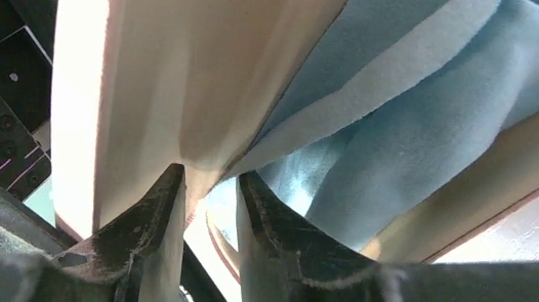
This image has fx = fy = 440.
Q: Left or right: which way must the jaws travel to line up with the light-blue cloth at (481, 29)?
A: right
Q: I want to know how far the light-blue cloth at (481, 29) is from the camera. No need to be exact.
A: 9 centimeters
